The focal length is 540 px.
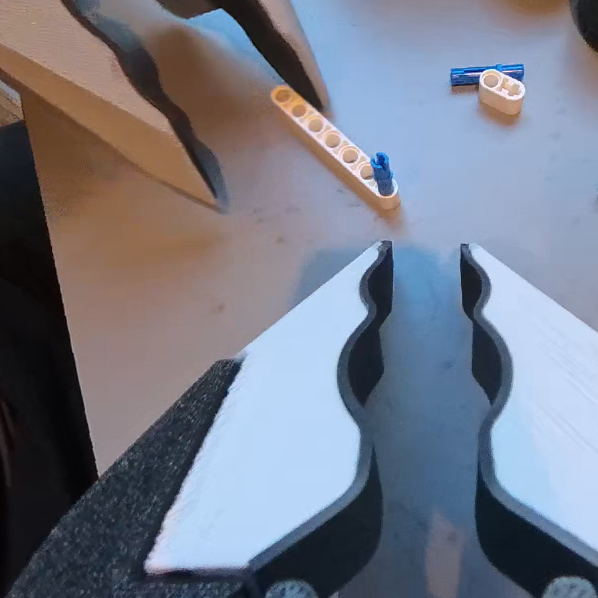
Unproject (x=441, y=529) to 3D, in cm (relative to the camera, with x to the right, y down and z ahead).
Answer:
(3.9, 6.1, 13.6)

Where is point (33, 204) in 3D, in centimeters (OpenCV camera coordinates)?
(-13.6, -5.1, 34.4)

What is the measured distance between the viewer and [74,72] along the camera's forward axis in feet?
0.472

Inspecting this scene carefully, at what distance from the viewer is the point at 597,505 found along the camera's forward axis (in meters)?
0.061

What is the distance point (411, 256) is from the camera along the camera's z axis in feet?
0.525

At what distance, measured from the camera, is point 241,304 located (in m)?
0.171

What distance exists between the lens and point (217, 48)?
7.95 inches

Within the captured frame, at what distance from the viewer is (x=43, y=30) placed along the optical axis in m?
0.141

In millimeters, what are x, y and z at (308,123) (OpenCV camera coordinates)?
(7, -55, 175)

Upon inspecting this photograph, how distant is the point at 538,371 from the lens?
0.084m

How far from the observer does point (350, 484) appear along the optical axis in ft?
0.237

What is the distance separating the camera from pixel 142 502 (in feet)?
0.252
